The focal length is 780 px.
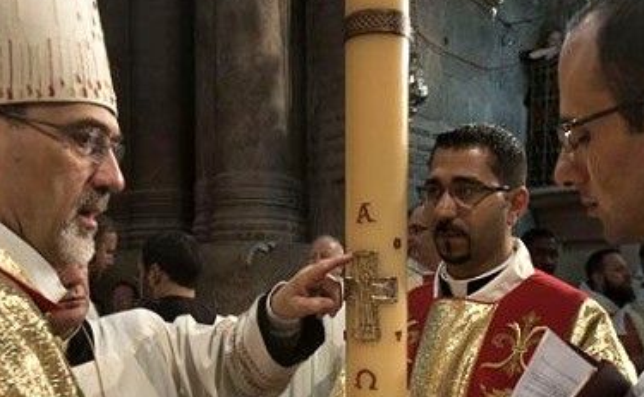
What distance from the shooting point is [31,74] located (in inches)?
58.1

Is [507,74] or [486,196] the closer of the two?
[486,196]

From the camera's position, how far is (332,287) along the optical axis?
2.07 m

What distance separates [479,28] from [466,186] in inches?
242

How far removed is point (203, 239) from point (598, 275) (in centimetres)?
315

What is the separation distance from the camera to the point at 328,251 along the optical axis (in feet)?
13.8

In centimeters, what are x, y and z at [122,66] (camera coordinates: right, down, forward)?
(-182, -119, 728)

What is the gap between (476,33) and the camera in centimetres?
805

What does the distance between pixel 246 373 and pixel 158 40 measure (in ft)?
17.0

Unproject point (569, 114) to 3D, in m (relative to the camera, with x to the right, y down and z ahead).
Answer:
(0.34, -0.11, 1.09)

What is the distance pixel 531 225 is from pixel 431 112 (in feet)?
8.18

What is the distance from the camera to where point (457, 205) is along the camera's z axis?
7.65 ft

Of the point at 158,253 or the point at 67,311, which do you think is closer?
the point at 67,311

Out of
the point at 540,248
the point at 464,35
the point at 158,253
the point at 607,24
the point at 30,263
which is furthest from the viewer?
the point at 464,35

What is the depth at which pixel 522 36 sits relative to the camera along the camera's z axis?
29.8 ft

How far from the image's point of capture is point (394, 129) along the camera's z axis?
1.40 metres

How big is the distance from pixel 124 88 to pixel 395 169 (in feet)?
20.5

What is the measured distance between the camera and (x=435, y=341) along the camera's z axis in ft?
7.54

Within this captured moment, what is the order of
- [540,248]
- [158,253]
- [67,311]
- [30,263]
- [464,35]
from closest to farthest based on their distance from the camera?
1. [30,263]
2. [67,311]
3. [158,253]
4. [540,248]
5. [464,35]

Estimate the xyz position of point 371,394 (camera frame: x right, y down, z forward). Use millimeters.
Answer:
(93, 364, 1420)

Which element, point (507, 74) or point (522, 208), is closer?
point (522, 208)

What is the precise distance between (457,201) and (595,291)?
434cm

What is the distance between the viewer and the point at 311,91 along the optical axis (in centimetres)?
635
